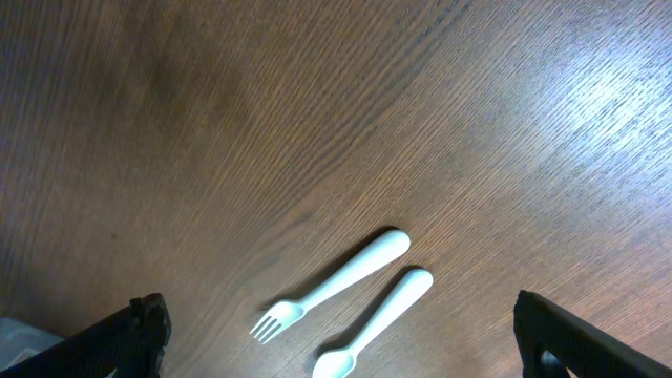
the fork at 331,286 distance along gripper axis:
14cm
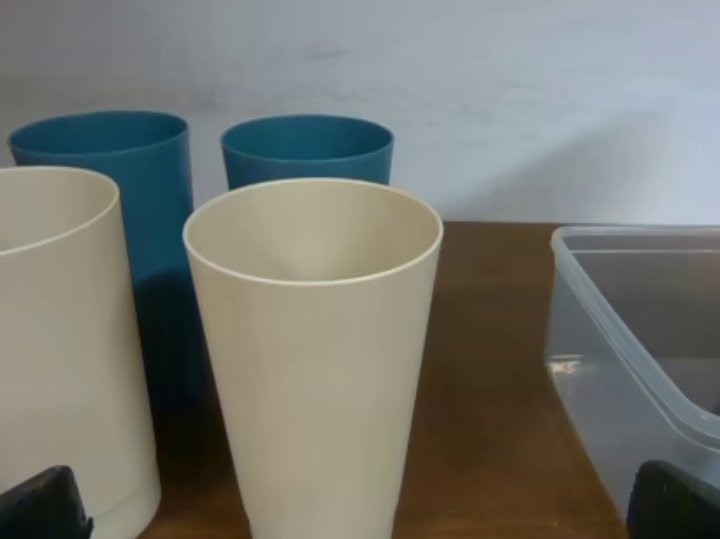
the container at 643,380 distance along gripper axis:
14cm
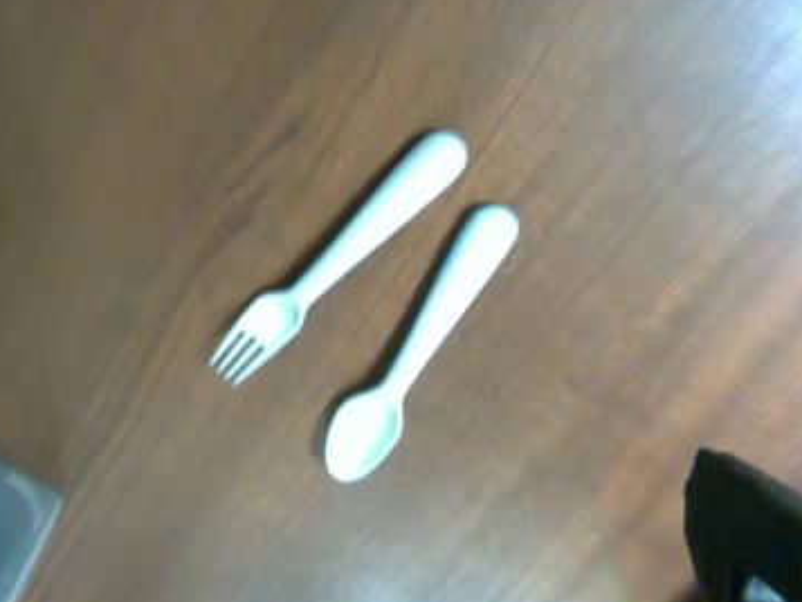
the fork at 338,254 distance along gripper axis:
22cm
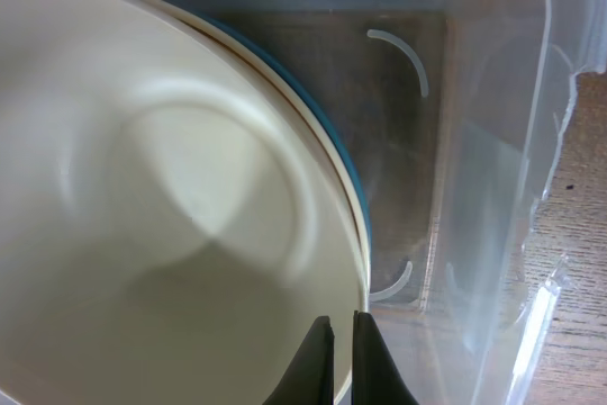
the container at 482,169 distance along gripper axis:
10cm
